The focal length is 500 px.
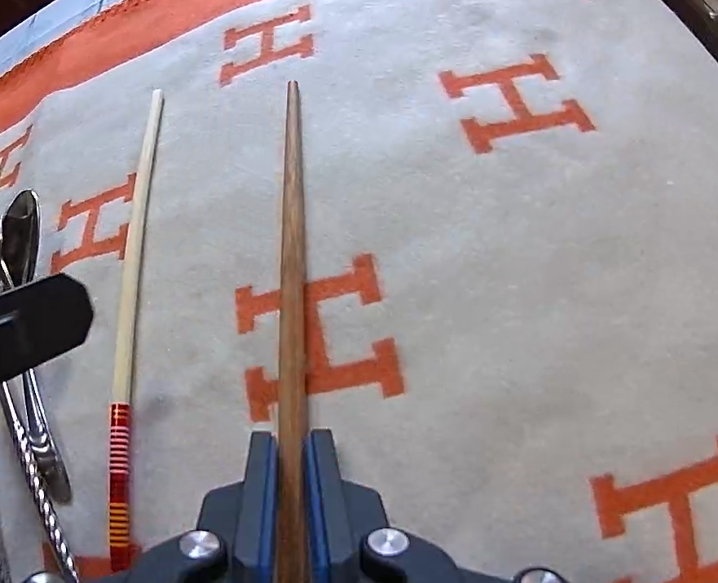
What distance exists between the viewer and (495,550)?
4.29 inches

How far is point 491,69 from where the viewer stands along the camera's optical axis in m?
0.174

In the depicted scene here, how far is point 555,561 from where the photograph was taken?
104 millimetres

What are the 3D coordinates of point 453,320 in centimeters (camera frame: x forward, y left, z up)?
(13.7, -2.6, -0.8)

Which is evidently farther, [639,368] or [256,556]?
[639,368]

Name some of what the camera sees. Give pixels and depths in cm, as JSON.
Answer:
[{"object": "brown wooden chopstick", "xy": [290, 275], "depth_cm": 15.0}, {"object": "desk", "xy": [654, 211], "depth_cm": 13.6}]

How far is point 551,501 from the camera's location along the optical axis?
11.1cm

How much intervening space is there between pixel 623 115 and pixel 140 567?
0.190m

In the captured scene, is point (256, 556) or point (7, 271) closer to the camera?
point (256, 556)

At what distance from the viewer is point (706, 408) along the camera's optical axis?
0.358 ft

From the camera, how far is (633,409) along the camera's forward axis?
115 mm

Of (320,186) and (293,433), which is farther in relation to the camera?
(320,186)

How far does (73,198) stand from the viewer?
0.654ft

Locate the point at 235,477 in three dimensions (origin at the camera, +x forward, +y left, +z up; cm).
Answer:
(13.1, 3.4, -5.3)

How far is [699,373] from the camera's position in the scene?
0.373 feet

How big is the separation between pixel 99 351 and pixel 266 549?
0.379ft

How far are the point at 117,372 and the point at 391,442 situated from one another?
94 millimetres

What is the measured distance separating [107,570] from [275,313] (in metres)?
0.100
